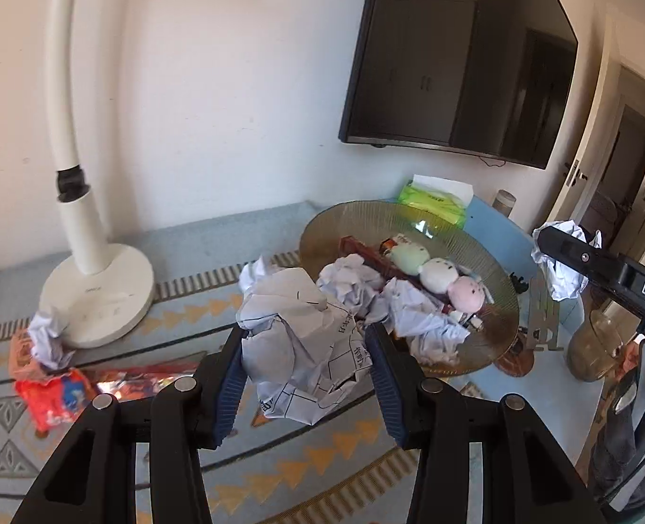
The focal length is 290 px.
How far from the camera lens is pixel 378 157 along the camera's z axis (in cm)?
51.2

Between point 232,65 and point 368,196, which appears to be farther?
point 368,196

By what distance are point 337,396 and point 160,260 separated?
31.6 centimetres

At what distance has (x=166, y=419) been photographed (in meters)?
0.06

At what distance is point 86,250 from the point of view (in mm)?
248

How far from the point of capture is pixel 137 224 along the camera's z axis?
1.134 feet

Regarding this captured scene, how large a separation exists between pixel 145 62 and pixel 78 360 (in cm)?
32.9

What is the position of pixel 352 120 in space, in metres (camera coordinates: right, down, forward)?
(0.036, -0.164, 0.309)

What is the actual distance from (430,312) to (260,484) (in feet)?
0.68

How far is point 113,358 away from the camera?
0.718 feet

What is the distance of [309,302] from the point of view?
10.7cm

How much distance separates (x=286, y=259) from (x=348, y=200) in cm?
21.8

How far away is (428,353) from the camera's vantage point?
0.26 m

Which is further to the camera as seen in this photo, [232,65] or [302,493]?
[232,65]

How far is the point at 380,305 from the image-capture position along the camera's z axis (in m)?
0.26

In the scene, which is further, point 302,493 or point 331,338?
point 302,493

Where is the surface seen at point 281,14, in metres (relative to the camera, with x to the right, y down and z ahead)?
(-0.046, -0.309, 0.264)
